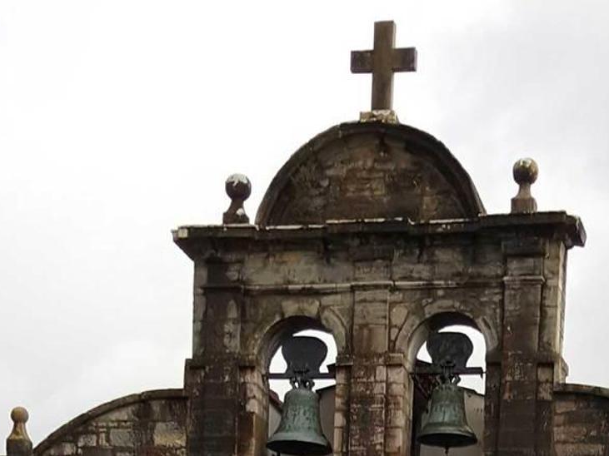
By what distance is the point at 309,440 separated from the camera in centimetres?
3068

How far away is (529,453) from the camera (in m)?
29.5

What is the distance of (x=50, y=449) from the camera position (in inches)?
1222

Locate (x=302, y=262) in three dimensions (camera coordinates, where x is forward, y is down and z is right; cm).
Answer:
(3085, 35, -3)

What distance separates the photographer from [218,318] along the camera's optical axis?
30.9 meters

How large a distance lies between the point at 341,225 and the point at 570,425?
308cm

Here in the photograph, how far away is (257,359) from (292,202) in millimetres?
1730

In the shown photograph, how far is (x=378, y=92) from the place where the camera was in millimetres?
31491

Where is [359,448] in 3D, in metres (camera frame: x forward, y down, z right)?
(30.00, 2.16, 0.54)

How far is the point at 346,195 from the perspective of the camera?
31.2 meters

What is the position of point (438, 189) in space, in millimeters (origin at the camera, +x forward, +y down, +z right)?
(30884, -390, 1349)

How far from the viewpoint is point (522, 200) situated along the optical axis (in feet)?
99.6

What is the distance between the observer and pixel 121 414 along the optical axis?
3094cm

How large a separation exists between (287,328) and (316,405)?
0.85 meters

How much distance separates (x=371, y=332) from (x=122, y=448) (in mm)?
2781

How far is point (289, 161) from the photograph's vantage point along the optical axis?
31230mm

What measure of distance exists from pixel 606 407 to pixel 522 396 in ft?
2.66

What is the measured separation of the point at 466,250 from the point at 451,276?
0.29m
